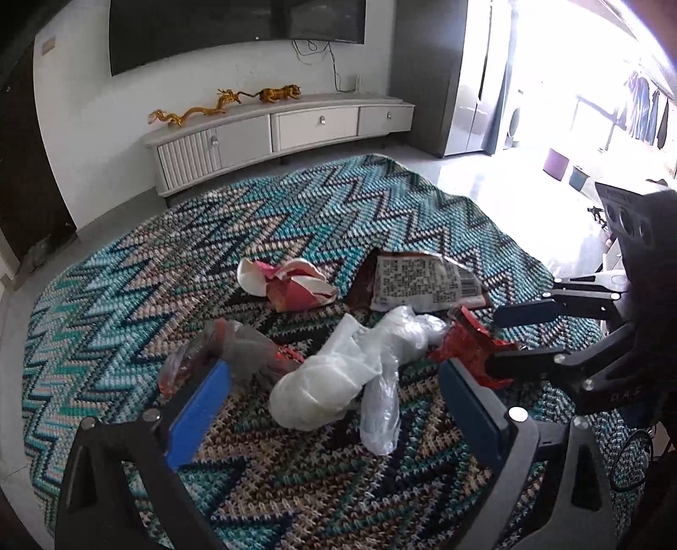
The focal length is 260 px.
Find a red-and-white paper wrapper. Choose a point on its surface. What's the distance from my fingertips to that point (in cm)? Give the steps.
Where the fingertips would meet: at (334, 352), depth ≈ 13.1 cm
Red-and-white paper wrapper: at (295, 285), depth ≈ 16.2 cm
Ahead = object depth - fingertip depth = 16.2 - 13.1 = 3.1 cm
Right of the fingertips ≈ -2.5 cm
Down from the fingertips ≈ -3.4 cm
Distance = √(ahead² + right² + down²) = √(3.1² + (-2.5)² + (-3.4)²) = 5.2 cm
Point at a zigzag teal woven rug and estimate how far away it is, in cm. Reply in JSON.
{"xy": [269, 485], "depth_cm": 10.6}
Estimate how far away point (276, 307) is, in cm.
17.8
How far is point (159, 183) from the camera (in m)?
0.960
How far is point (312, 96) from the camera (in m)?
1.327
